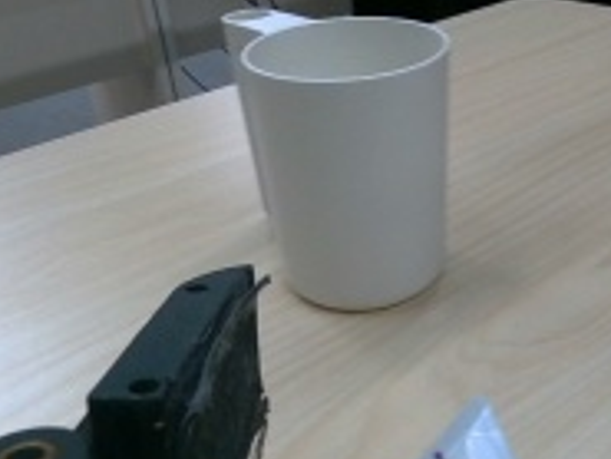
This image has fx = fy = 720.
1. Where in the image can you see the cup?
x=348, y=156
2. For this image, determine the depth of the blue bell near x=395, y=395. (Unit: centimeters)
not in view
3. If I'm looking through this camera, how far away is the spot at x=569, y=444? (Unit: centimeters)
20.6 cm
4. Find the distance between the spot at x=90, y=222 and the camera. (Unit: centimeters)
37.1 cm
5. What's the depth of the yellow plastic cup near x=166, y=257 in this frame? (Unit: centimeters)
not in view
